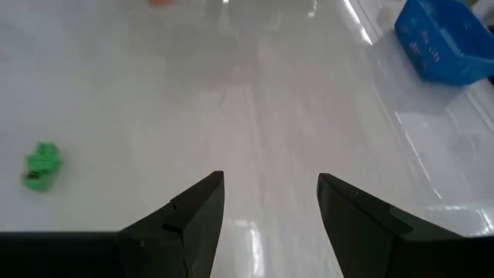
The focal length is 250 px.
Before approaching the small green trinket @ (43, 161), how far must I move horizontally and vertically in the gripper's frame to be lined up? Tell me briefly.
Go 16.2 centimeters to the left and 2.4 centimeters down.

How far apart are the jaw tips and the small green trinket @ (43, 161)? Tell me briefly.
Looks like 17.8 centimeters.

